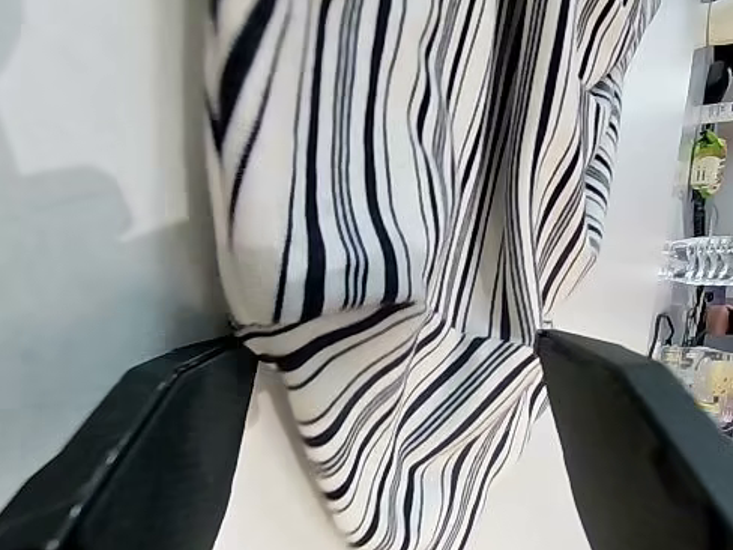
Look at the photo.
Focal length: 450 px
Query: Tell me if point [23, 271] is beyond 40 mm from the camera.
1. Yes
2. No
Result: 1
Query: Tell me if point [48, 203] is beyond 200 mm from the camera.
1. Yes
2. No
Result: 2
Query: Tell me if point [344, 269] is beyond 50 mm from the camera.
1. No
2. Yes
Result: 2
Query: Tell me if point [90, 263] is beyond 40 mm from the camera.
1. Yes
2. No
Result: 1
